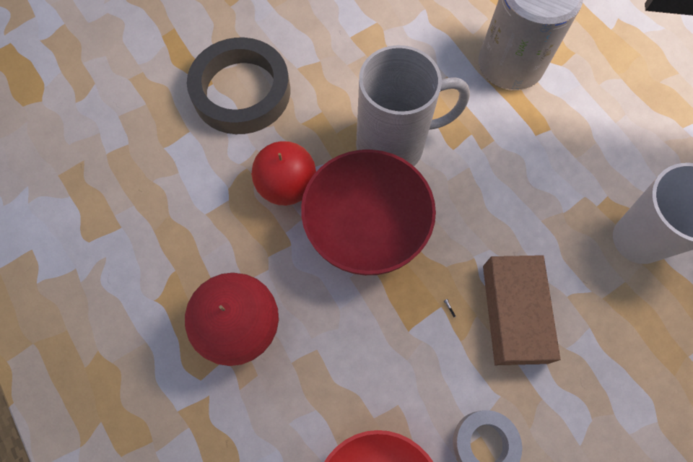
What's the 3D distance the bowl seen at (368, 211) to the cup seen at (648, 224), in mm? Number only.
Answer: 248
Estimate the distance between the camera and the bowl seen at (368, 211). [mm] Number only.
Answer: 534
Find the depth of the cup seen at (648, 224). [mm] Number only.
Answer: 457
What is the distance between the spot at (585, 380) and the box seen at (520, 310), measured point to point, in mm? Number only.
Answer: 90
